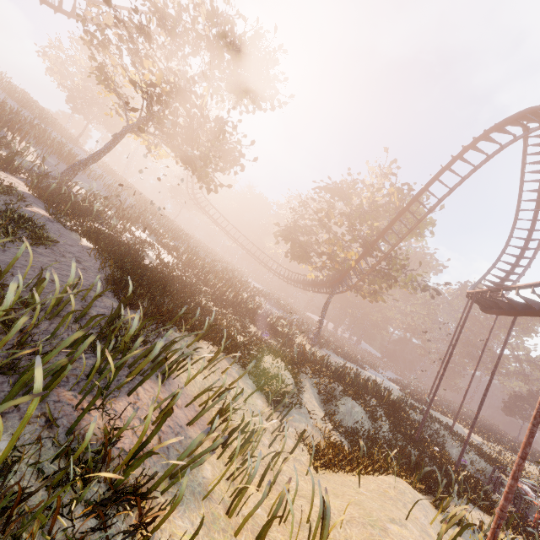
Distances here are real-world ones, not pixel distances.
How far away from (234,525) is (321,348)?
2962 cm

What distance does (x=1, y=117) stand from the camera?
1716cm

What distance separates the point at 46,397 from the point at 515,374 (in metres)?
79.0

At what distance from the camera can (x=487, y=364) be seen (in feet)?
191

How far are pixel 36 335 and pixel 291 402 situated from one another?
29.0 ft

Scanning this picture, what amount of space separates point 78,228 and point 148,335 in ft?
24.5

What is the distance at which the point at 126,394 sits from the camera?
440 centimetres

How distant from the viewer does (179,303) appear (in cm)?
998

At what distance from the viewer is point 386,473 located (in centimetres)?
903

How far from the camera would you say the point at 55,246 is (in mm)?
8328

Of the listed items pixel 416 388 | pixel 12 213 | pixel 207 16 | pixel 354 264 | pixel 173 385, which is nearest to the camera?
pixel 173 385

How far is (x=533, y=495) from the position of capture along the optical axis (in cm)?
1345

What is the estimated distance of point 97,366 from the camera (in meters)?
3.76

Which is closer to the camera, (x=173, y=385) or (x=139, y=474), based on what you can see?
(x=139, y=474)

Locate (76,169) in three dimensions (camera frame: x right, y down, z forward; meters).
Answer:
(-11.40, -5.93, 15.89)

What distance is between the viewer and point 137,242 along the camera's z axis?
16422 millimetres

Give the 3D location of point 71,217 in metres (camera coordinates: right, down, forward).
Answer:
(-8.69, -2.31, 11.81)

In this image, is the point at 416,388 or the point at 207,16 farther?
the point at 416,388

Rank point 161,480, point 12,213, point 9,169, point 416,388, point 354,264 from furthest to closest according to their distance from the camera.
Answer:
point 416,388
point 354,264
point 9,169
point 12,213
point 161,480

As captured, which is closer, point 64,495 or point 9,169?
point 64,495

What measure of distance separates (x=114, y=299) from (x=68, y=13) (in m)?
27.6

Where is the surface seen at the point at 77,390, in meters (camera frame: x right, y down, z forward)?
(-2.68, 1.67, 3.76)

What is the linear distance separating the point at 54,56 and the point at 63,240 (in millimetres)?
56873
